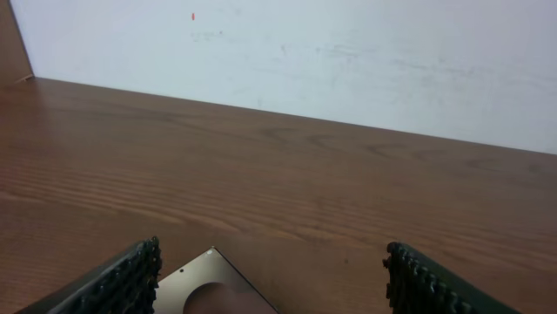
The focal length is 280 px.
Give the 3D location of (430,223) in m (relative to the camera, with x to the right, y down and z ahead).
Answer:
(0.199, 0.088, 0.374)

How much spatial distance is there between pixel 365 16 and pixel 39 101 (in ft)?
2.020

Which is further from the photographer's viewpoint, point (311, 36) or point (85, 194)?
point (311, 36)

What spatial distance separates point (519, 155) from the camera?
1.983 feet

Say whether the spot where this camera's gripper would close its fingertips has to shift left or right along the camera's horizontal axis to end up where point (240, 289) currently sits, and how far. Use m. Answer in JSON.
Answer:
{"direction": "left", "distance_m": 0.035}

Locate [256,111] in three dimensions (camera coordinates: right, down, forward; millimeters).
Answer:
(-53, -99, 608)

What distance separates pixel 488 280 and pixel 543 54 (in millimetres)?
483

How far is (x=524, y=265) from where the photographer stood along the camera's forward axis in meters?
0.332

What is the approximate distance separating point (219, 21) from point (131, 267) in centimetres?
54.1

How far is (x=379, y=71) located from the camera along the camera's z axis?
0.563m

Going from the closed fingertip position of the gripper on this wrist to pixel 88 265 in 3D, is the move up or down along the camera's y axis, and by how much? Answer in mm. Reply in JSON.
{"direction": "down", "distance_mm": 65}

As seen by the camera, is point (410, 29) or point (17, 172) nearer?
point (17, 172)

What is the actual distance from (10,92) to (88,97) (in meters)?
0.130

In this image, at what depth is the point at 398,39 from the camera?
53.0 centimetres

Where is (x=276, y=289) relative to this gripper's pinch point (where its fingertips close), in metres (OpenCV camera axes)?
(-0.003, 0.089, 0.168)

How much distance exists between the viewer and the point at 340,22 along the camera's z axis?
1.706ft

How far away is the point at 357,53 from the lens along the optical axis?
21.54 inches

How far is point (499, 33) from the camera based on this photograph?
51.7 cm

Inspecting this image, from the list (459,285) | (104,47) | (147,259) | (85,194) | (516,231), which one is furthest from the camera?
(104,47)

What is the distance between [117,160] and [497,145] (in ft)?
2.490

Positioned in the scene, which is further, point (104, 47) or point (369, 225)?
point (104, 47)

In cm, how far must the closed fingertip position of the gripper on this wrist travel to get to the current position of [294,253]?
21.8

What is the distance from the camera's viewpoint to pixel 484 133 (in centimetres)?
62.0

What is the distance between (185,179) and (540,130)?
73.6 cm

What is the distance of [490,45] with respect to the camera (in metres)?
0.528

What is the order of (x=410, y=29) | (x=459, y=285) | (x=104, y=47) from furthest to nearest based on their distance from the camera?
(x=104, y=47) → (x=410, y=29) → (x=459, y=285)

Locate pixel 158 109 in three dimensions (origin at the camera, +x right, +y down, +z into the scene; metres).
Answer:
(-0.239, -0.094, 0.551)
